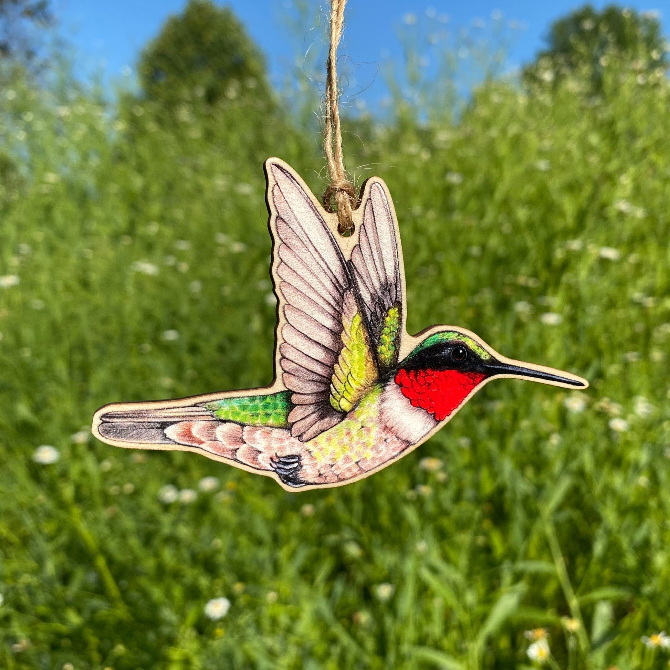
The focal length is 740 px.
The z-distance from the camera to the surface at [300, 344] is 5.6 inches.
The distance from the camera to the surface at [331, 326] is 5.6 inches.
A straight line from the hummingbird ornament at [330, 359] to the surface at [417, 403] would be 0.8 inches long.
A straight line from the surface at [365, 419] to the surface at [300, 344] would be 0.8 inches long.
